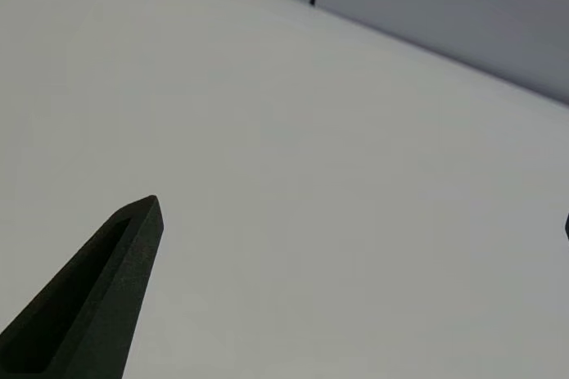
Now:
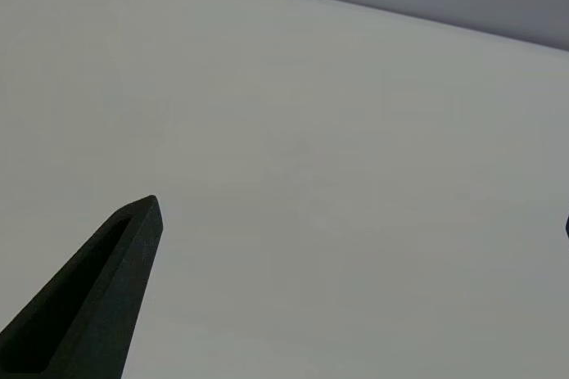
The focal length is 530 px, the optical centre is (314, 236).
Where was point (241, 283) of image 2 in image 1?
out of view
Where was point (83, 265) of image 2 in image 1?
on the gripper
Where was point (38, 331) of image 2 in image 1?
on the gripper
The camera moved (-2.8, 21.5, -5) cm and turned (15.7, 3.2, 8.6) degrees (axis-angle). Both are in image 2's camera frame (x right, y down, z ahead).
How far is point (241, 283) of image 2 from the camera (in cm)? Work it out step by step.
Same point in image 1: out of view, so can't triangulate
Depth by eye ~ 29.7 cm
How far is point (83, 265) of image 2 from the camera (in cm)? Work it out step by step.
Same point in image 1: it moves with the camera, so can't triangulate
Depth by eye ~ 10.0 cm
